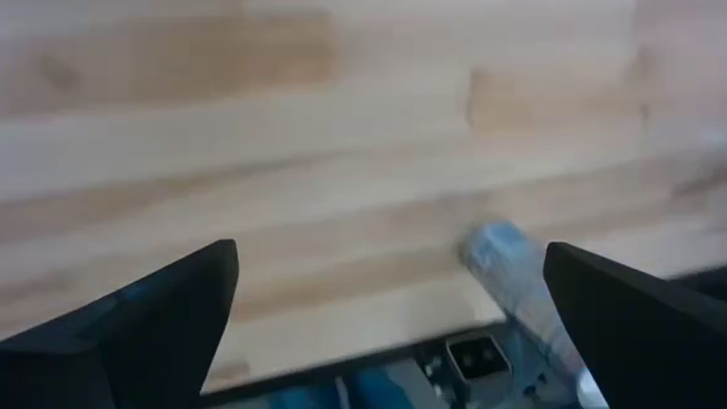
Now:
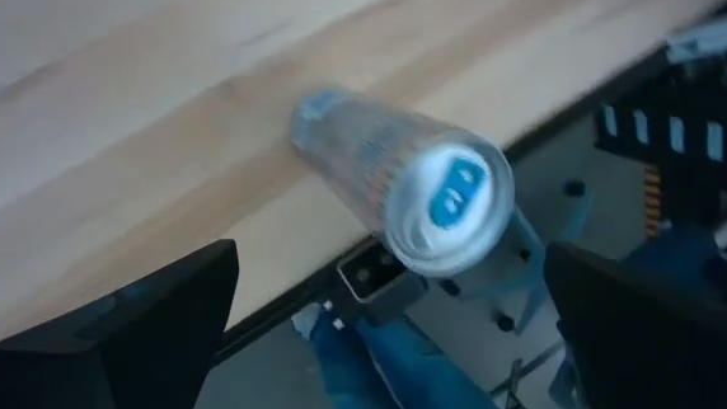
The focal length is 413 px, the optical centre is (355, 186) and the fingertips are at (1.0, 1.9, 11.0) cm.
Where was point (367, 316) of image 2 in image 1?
[458, 395]
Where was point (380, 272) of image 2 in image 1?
[480, 363]
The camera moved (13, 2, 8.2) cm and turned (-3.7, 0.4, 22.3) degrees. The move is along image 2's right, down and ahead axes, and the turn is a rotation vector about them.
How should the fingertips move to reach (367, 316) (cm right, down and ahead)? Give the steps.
In image 1: (458, 395)
Lens distortion: small
Without the rotation = (458, 395) rotated by (3.7, -0.4, -22.3) degrees = (517, 311)
Shift in x = 517 - 367 = 150 px
Pixels from centre = 517 - 355 = 162 px
Depth = (focal length * move right - pixels from centre * move ahead) / shift = (413 * 13 - 162 * 8.2) / 150 = (5369 - 1328.4) / 150 = 4040.6 / 150 = 26.9 cm
Right of the camera = (x - centre x) * depth / focal length = (367 - 355) * 26.9 / 413 = 0.8 cm
Down from the camera = (y - centre y) * depth / focal length = (316 - 186) * 26.9 / 413 = 8.5 cm
From the fingertips = (right, down, depth) - fingertips = (0.8, 8.5, 26.9) - (1.0, 1.9, 11.0) = (-0.2, 6.6, 15.9) cm
If I closed now, would that point be between the fingertips? no
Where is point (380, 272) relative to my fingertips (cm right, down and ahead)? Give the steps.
In image 1: (480, 363)
Lens distortion: small
Without the rotation = (480, 363) rotated by (3.7, -0.4, -22.3) degrees = (526, 274)
Shift in x = 526 - 380 = 146 px
Pixels from centre = 526 - 355 = 171 px
Depth = (focal length * move right - pixels from centre * move ahead) / shift = (413 * 13 - 171 * 8.2) / 146 = (5369 - 1402.2) / 146 = 3966.8 / 146 = 27.2 cm
Right of the camera = (x - centre x) * depth / focal length = (380 - 355) * 27.2 / 413 = 1.6 cm
Down from the camera = (y - centre y) * depth / focal length = (272 - 186) * 27.2 / 413 = 5.7 cm
From the fingertips = (right, down, depth) - fingertips = (1.6, 5.7, 27.2) - (1.0, 1.9, 11.0) = (0.6, 3.8, 16.2) cm
If I closed now, would that point be between the fingertips? no
